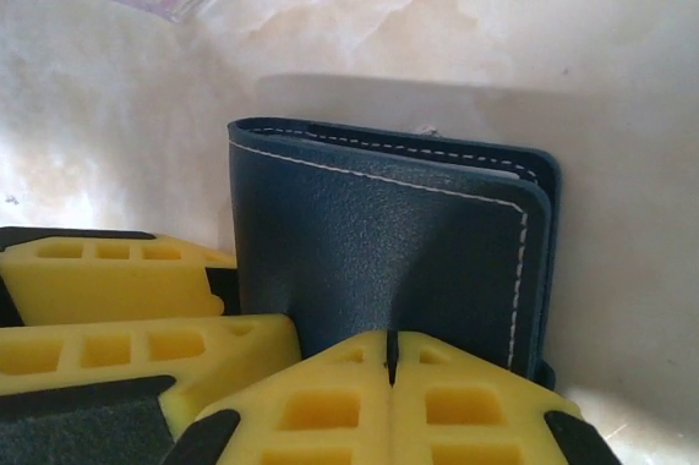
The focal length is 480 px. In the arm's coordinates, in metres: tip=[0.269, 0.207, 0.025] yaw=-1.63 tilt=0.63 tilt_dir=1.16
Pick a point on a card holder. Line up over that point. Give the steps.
Card holder: pixel (369, 229)
Spot straight below the gripper: (439, 318)
Offset right in the image ≈ -0.007 m
Offset up in the image ≈ 0.024 m
Image right, in the arm's axes = (cos(yaw), sin(yaw)) = (cos(-1.63), sin(-1.63)) = (-0.059, -0.998)
Image up, in the arm's axes = (-sin(yaw), cos(yaw)) = (0.998, -0.059)
Move = offset right × image right + offset up × image up = -0.007 × (-0.059, -0.998) + 0.024 × (0.998, -0.059) = (0.024, 0.006) m
Goal = tip + move = (0.269, 0.207) + (0.024, 0.006) = (0.293, 0.213) m
Length of the move = √(0.024² + 0.006²) = 0.025 m
Lined up already (within 0.02 m)? 0.025 ≥ 0.02, so no
